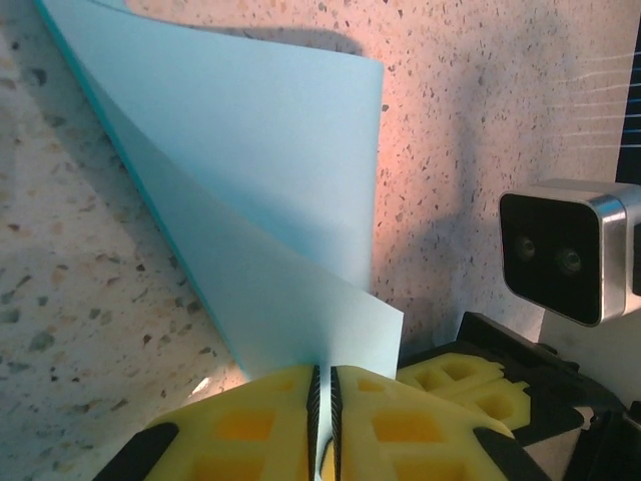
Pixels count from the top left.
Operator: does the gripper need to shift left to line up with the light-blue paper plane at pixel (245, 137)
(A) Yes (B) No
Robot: A
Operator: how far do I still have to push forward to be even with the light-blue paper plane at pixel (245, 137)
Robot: 0.021 m
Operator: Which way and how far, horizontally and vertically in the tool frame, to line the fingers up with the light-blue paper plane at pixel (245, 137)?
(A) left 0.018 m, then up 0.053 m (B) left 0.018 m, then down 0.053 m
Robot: A
